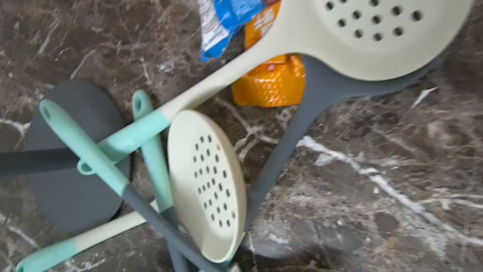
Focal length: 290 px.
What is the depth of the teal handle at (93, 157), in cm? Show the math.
Actual span ≈ 10.1 cm
Endpoints: (41, 102), (123, 189)
Apparent span = √((123 - 41)² + (189 - 102)²) = 120 px
Depth = focal length × actual span / apparent span = 290 × 10.1 / 120 = 24.4 cm
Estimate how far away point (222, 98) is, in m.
0.240
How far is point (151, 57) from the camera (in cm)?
26.1
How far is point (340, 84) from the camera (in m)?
0.199
